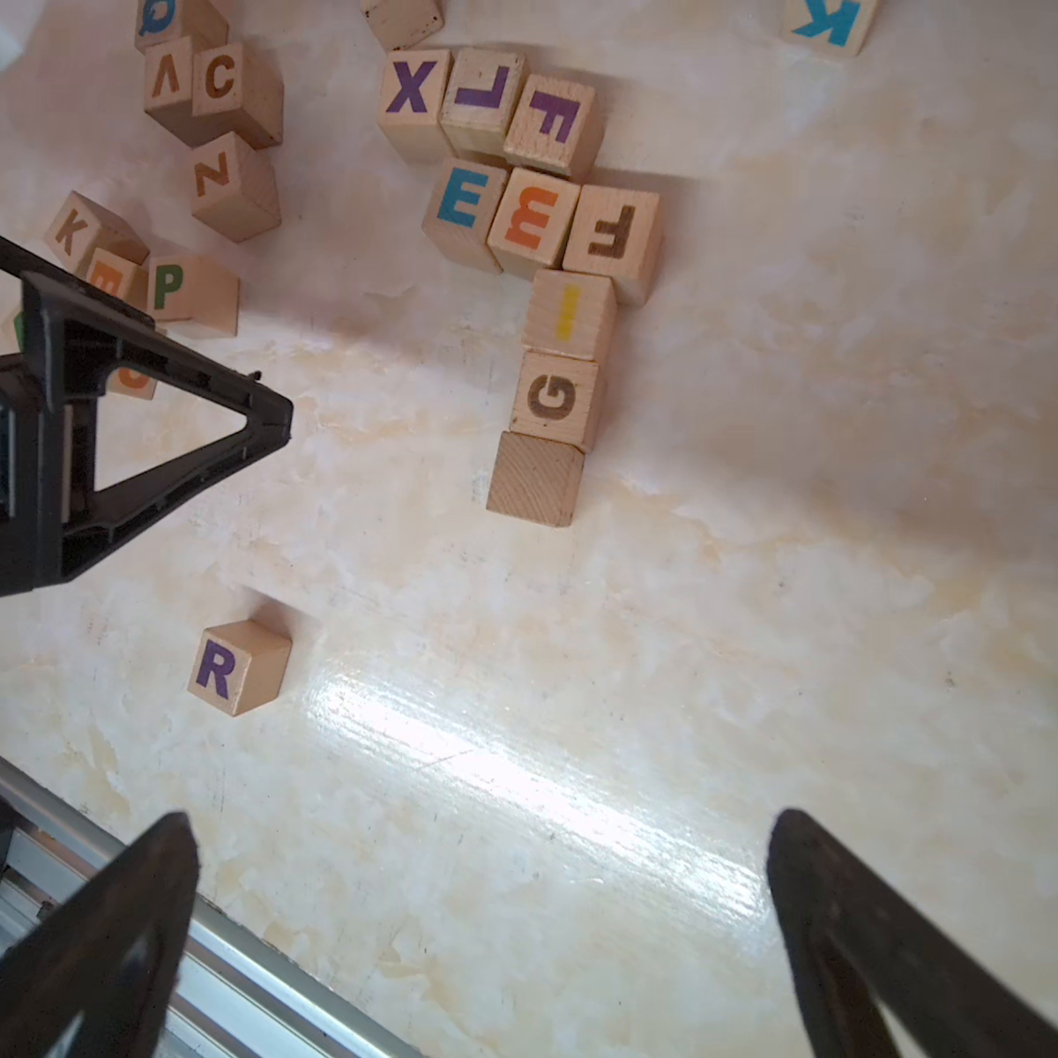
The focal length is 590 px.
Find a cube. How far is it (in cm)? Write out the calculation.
Position in the image: (240, 651)
Edges: (195, 656), (282, 679)
Span in pixels = sqrt((282 - 195)^2 + (679 - 656)^2) = 90 px
Physical span ≈ 4.0 cm
Depth = focal length * physical span / span in pixels = 590 * 4.0 / 90 = 26.2 cm
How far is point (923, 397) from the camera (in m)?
0.213
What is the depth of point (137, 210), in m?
0.329
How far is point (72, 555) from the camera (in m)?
0.152
